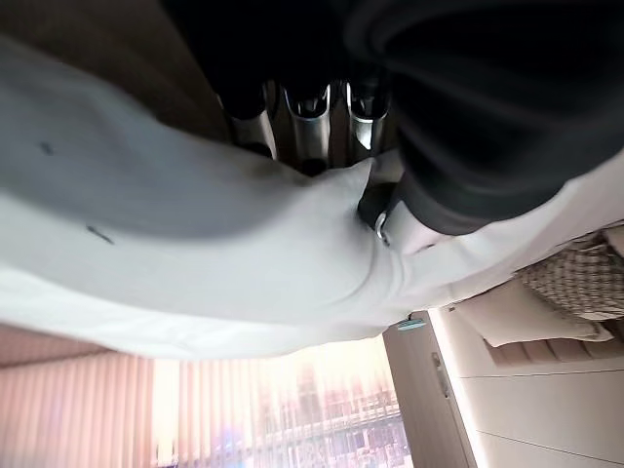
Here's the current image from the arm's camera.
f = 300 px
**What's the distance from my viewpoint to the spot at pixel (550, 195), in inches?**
3.4

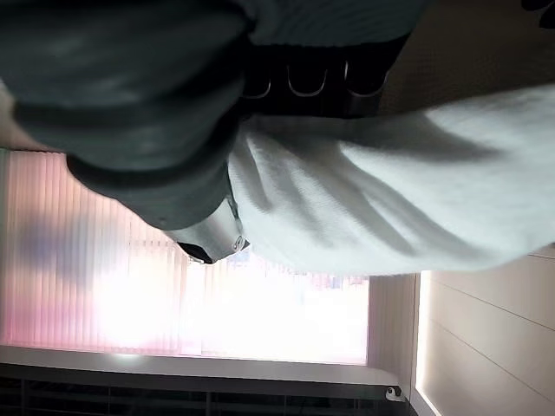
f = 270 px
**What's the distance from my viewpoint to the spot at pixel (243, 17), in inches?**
2.8

